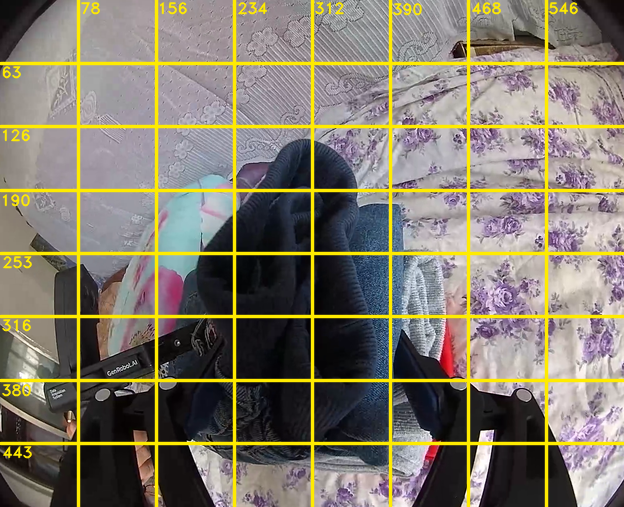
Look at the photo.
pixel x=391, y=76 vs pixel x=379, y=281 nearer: pixel x=379, y=281
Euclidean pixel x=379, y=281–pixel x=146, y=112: 49 centimetres
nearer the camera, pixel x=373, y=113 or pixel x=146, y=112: pixel x=373, y=113
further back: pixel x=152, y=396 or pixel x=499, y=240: pixel x=499, y=240
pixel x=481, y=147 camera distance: 19 centimetres
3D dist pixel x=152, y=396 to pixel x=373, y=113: 32 centimetres
